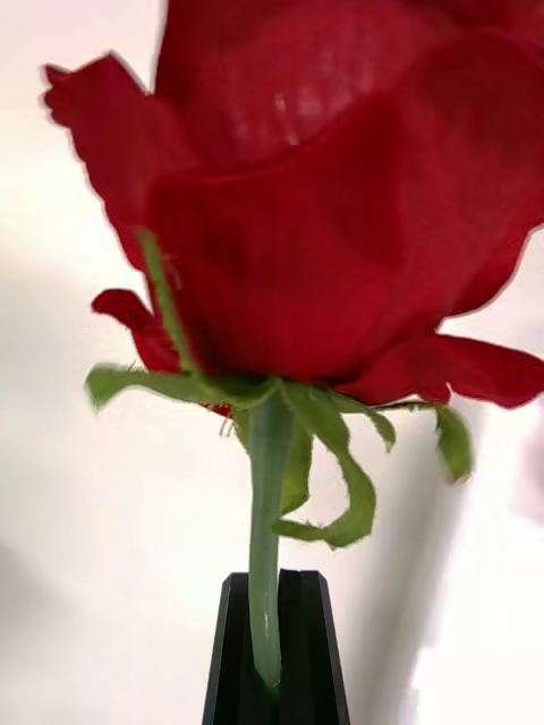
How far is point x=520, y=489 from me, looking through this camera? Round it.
29 cm
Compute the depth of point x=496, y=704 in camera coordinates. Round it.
30 cm
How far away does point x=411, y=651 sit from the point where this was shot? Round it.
29 cm
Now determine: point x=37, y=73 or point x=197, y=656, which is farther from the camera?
Point x=197, y=656
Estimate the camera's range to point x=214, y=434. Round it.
27 cm
